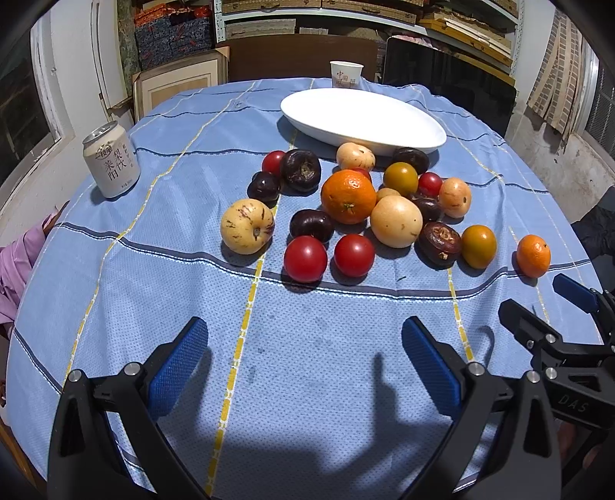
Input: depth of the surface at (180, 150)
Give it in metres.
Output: 0.288 metres
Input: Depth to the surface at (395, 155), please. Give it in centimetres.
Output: 22.5 centimetres
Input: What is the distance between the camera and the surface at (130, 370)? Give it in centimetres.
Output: 5.9 centimetres
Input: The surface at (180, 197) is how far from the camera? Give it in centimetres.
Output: 22.2 centimetres
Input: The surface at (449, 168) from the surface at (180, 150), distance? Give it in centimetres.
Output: 39.3 centimetres
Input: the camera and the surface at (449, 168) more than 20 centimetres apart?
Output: yep
